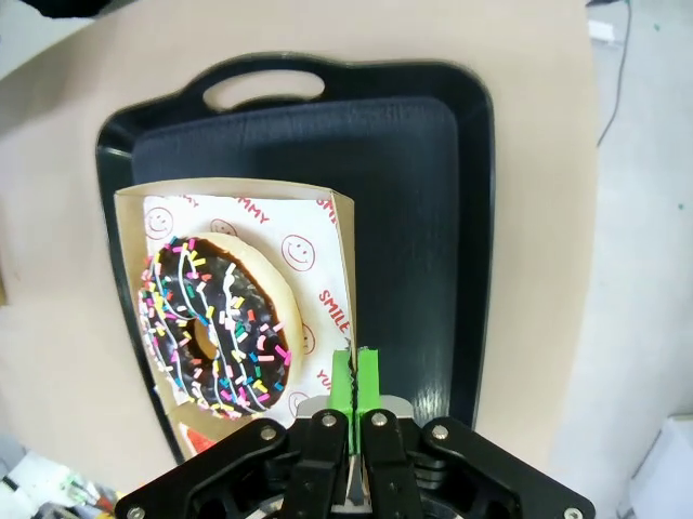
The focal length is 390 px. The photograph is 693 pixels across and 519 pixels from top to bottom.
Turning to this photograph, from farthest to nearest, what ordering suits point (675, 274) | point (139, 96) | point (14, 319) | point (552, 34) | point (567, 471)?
point (567, 471) > point (675, 274) > point (14, 319) > point (139, 96) > point (552, 34)

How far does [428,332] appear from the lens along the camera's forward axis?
10.99 inches

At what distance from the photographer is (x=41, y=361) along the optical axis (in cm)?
39.8

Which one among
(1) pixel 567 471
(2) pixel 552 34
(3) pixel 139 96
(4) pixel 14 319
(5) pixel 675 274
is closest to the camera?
(2) pixel 552 34

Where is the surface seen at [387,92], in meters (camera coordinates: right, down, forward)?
(0.025, -0.110, 0.228)

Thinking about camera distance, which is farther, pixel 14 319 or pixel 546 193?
pixel 14 319

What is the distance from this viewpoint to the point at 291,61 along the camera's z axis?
209 mm

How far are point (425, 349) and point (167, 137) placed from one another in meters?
0.253

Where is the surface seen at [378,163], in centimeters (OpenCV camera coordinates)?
(2.0, -6.8, 24.8)

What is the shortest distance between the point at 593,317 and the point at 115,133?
134.0 cm

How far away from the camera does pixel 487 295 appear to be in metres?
0.238

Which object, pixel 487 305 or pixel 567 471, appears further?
pixel 567 471

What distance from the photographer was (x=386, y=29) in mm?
223

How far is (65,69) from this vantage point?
26.7 centimetres

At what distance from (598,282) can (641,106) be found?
576 mm

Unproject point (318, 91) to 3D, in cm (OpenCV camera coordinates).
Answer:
(-1.8, -11.4, 23.6)

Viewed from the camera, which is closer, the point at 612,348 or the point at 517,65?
the point at 517,65

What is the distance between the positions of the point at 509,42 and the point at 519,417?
28.9cm

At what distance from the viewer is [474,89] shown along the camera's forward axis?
0.201 metres

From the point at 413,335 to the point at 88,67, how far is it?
36.1 cm

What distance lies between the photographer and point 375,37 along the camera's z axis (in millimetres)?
226

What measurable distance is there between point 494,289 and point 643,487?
1818 millimetres

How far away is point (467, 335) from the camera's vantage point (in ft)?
0.864
